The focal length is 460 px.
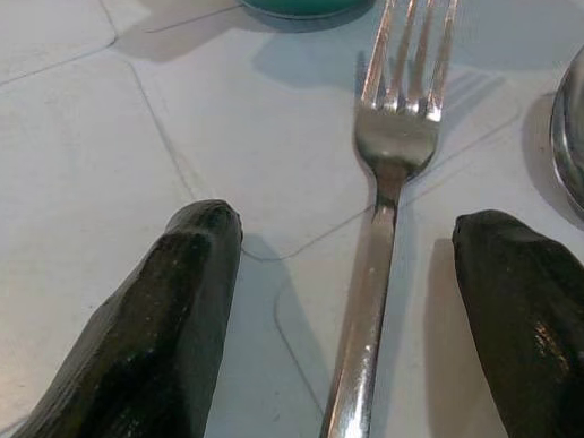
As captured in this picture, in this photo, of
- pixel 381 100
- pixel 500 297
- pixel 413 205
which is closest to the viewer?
pixel 500 297

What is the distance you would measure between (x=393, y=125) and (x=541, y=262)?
0.07 m

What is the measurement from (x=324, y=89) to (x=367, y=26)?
44 millimetres

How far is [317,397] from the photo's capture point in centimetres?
9.0

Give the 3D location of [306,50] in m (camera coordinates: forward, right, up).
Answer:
(0.164, 0.005, 0.061)

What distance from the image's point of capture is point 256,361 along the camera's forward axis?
3.66 inches

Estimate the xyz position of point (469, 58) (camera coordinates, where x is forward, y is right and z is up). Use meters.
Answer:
(0.161, 0.064, 0.058)

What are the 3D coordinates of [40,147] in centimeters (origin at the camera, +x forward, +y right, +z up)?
(13.2, -7.3, 2.1)

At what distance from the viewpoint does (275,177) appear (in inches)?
4.93

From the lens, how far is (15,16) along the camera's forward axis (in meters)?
0.18

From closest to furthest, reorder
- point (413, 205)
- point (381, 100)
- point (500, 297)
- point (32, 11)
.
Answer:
point (500, 297)
point (413, 205)
point (381, 100)
point (32, 11)

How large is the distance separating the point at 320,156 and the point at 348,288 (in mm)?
42

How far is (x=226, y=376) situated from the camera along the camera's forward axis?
3.58 inches

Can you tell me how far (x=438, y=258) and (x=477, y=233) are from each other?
0.02 metres

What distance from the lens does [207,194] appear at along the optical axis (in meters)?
0.12

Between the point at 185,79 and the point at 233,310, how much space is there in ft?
0.29

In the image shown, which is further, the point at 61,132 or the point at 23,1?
the point at 23,1

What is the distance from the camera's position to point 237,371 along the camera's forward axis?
9.1 cm

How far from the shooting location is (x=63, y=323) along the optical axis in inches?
3.90

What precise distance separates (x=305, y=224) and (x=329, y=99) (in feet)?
0.17

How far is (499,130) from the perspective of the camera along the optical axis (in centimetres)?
13.7

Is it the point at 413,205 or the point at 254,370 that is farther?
the point at 413,205
